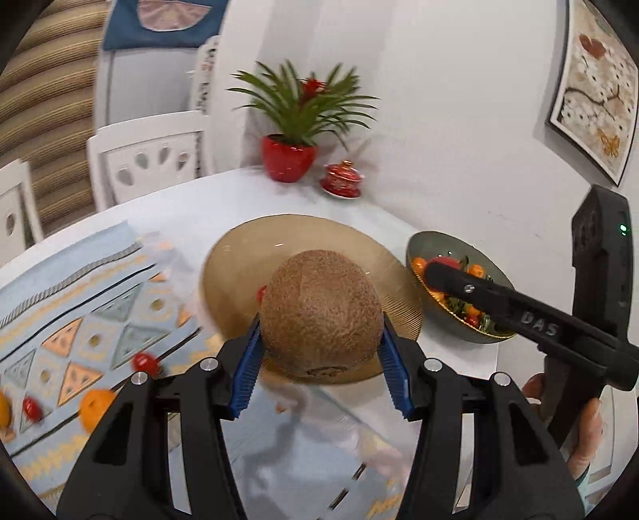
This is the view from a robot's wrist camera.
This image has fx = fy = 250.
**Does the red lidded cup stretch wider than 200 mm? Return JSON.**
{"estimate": false}

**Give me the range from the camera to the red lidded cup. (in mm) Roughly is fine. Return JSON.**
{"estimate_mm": 594}

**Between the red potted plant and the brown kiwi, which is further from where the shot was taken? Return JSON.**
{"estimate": "red potted plant"}

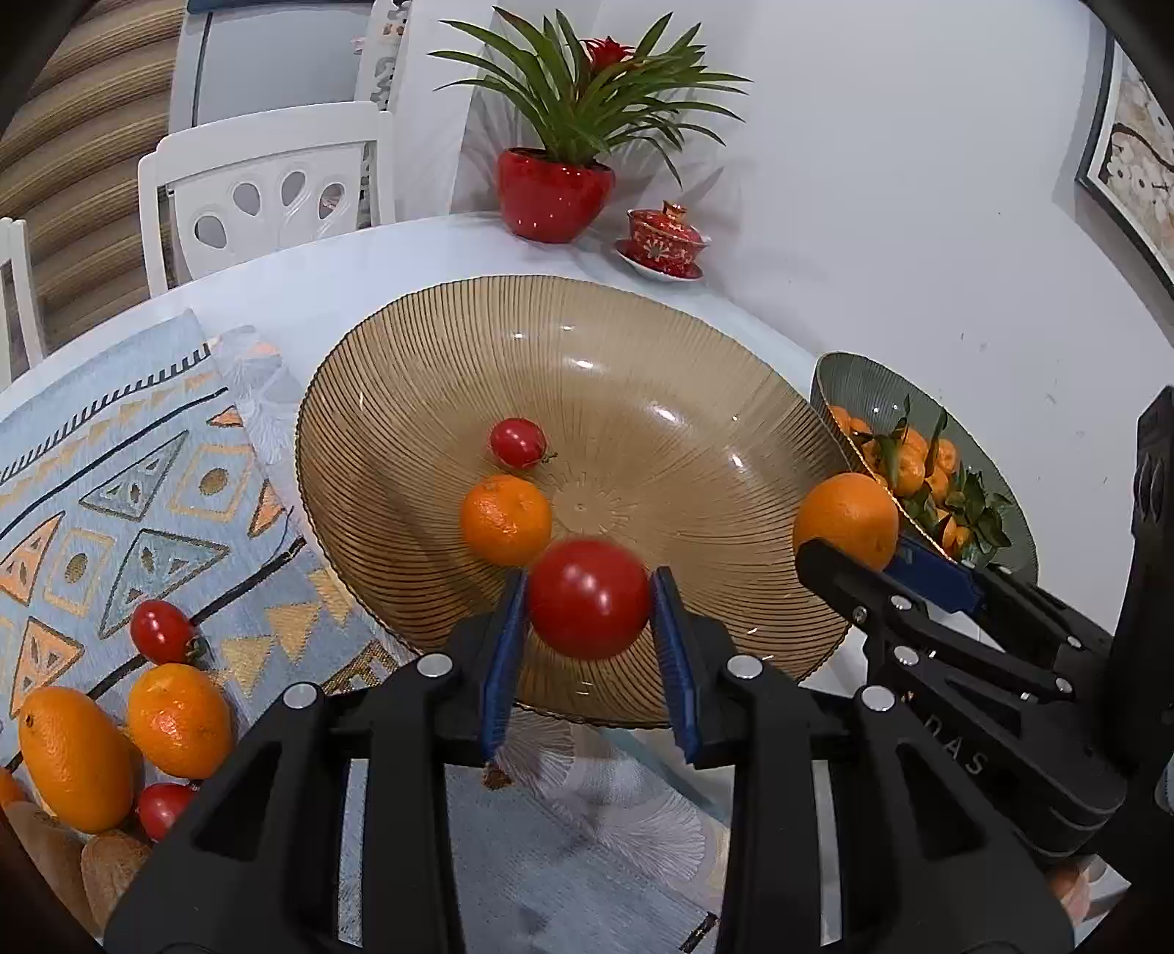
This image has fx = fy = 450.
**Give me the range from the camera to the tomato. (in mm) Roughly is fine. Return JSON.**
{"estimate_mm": 103}

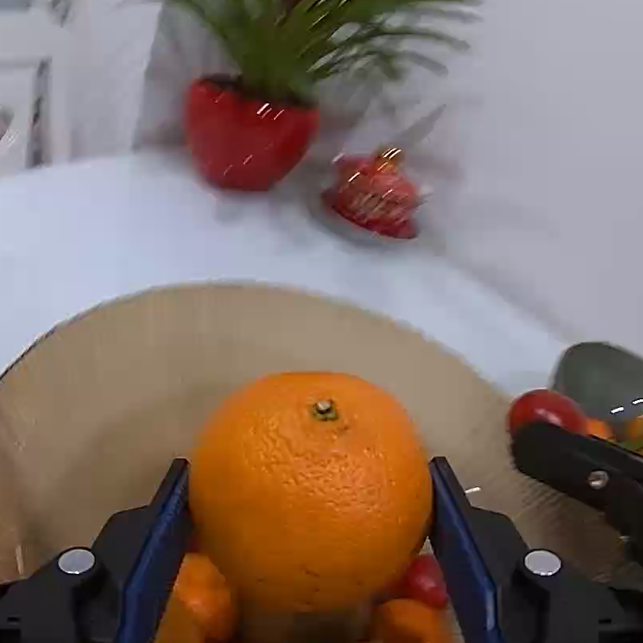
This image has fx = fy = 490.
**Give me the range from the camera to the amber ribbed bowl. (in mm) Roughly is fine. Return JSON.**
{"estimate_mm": 190}

